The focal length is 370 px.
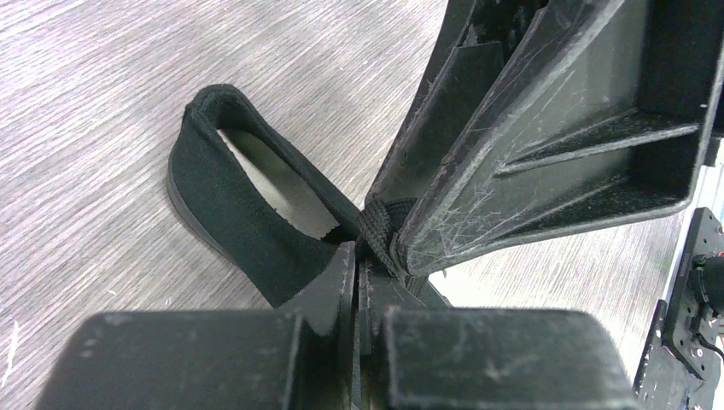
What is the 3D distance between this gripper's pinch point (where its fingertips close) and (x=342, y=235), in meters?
0.039

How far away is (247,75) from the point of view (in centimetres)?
23.0

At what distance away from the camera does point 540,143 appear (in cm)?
9.6

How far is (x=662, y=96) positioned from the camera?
0.092m

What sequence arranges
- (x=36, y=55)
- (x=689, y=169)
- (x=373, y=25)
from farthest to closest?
(x=373, y=25) > (x=36, y=55) > (x=689, y=169)

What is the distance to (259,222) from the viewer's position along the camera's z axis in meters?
0.164

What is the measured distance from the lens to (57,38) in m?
0.189

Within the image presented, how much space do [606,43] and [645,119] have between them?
24mm

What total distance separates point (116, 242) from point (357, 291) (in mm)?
146

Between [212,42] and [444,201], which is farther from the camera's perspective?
[212,42]

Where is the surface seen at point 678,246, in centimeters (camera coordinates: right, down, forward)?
(36.7, 4.7, 42.3)

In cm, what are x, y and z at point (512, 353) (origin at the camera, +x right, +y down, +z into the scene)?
(1.3, 1.3, 3.2)

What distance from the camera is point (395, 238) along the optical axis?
11.4 centimetres

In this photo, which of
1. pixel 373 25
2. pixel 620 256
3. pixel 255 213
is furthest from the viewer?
pixel 620 256

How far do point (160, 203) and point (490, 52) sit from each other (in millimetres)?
174

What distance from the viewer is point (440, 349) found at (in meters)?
0.032

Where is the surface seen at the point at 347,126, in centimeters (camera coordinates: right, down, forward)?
(-1.0, -5.5, 25.6)

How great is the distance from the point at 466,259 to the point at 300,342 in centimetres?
7.8

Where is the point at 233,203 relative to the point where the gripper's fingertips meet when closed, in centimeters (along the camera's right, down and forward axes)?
(-5.3, -1.9, 1.1)

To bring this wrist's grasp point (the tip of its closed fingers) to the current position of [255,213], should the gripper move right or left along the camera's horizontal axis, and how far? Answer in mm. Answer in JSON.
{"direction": "left", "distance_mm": 44}

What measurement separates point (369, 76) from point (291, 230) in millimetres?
155

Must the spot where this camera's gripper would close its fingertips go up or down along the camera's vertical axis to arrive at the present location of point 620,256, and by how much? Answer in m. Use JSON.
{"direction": "down", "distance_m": 0.033}

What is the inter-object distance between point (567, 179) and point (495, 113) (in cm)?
3.4

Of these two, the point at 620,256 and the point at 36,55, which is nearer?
the point at 36,55

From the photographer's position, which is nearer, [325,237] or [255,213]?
[255,213]

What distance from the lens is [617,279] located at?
36.0cm

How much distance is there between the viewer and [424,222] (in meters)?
0.097
